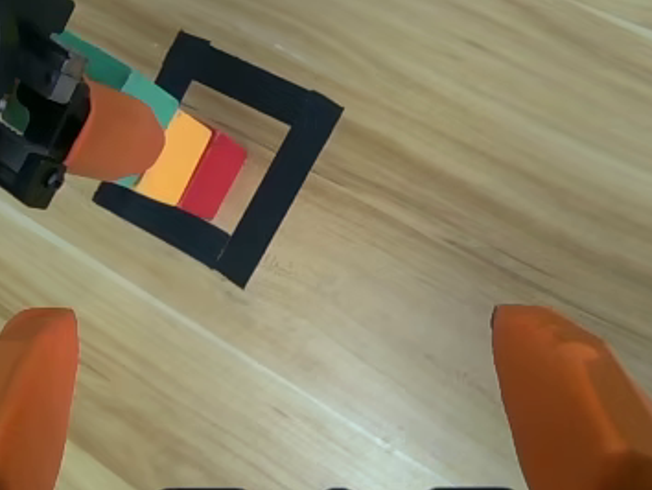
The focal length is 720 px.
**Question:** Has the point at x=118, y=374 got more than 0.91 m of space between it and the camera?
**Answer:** No

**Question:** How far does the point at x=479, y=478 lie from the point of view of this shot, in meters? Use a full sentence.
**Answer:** Along the camera's viewing axis, the point at x=479, y=478 is 0.325 m out.

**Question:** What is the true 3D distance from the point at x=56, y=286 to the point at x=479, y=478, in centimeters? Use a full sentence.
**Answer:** Measured point to point, the point at x=56, y=286 and the point at x=479, y=478 are 24.0 cm apart.

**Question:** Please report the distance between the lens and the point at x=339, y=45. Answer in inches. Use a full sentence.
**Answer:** From the viewpoint of this photo, the point at x=339, y=45 is 14.4 in away.

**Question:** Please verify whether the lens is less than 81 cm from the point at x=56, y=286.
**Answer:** Yes

